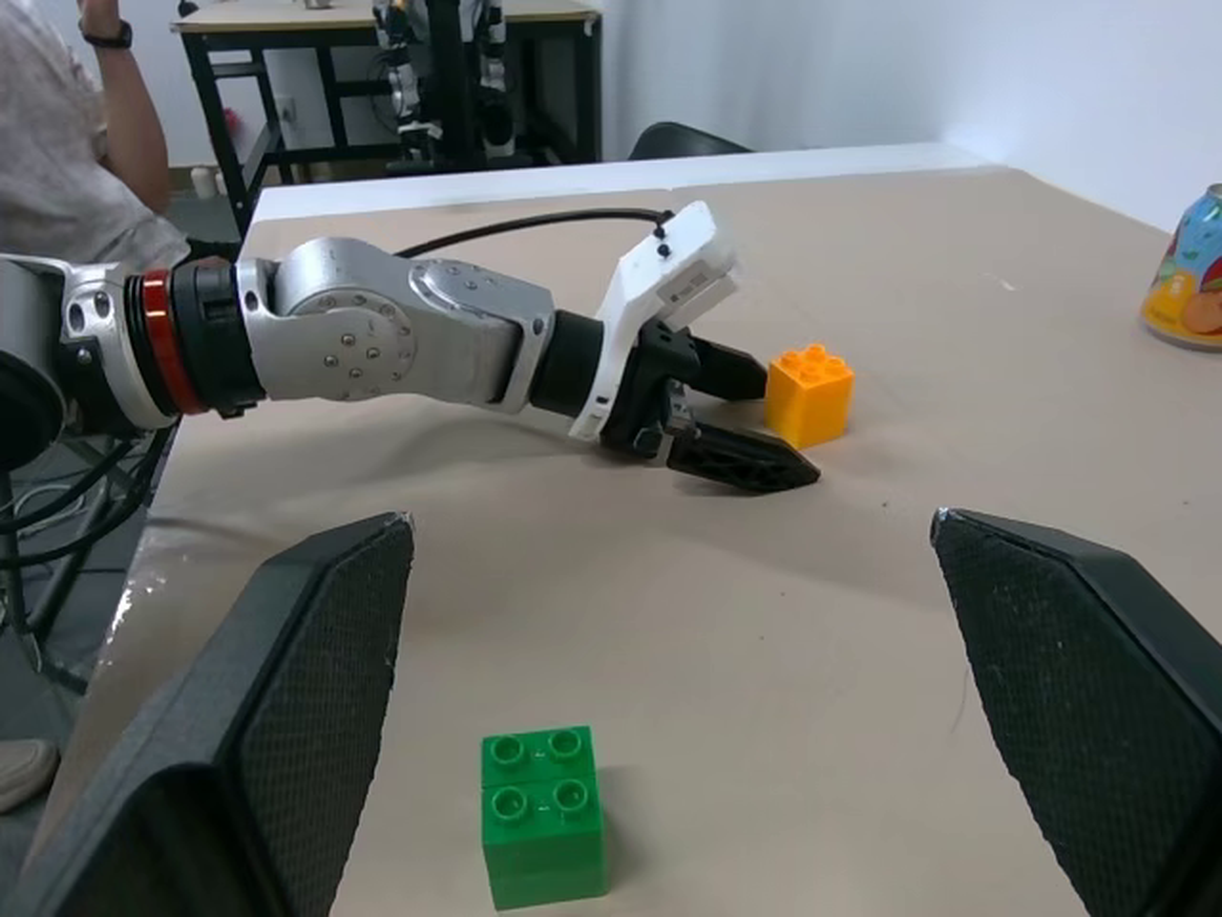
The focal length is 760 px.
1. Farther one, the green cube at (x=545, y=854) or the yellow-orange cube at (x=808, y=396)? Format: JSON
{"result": "yellow-orange cube"}
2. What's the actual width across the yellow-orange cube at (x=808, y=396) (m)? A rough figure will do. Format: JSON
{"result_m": 0.04}
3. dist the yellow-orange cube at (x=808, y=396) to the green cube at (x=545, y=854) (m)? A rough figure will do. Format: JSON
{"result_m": 0.24}
